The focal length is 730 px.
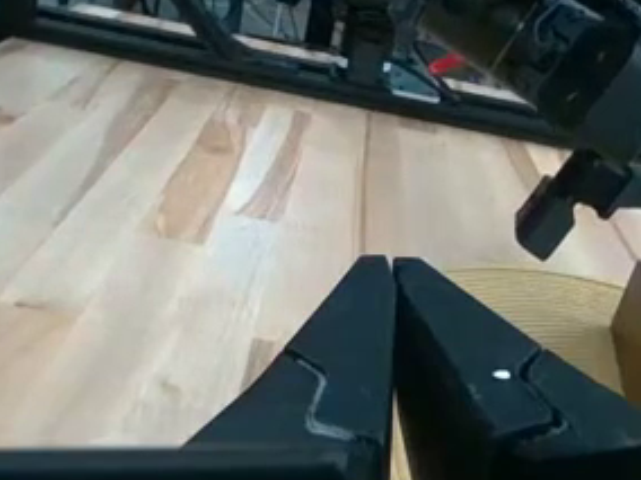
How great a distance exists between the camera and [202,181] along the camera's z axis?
0.52m

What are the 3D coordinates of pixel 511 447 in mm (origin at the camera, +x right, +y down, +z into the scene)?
(16, 17, 62)

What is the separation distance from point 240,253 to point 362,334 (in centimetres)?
36.6

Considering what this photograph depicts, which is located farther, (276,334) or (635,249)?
(635,249)

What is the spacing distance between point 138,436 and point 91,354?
0.06 meters

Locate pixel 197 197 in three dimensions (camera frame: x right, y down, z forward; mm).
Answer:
(-83, -30, 495)

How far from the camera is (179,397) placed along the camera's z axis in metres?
0.33

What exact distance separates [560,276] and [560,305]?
0.04 meters

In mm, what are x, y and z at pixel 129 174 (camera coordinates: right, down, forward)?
(-132, -46, 507)

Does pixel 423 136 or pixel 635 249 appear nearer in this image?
pixel 635 249

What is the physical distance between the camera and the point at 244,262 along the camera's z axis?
0.44 meters

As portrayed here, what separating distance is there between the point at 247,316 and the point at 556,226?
0.17m

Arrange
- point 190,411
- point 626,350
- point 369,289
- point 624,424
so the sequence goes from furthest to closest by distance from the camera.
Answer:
1. point 626,350
2. point 190,411
3. point 369,289
4. point 624,424

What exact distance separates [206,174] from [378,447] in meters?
0.48

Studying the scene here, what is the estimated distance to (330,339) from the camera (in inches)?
3.08

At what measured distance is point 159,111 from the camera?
61.4 centimetres

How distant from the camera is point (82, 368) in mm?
336

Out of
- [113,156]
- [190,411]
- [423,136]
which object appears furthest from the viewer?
[423,136]

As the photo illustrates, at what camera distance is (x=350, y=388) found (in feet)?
0.22

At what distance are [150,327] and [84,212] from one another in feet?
0.39

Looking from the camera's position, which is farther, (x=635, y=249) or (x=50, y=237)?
(x=635, y=249)

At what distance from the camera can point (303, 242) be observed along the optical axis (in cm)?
46.8

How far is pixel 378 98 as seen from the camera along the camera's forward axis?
709mm
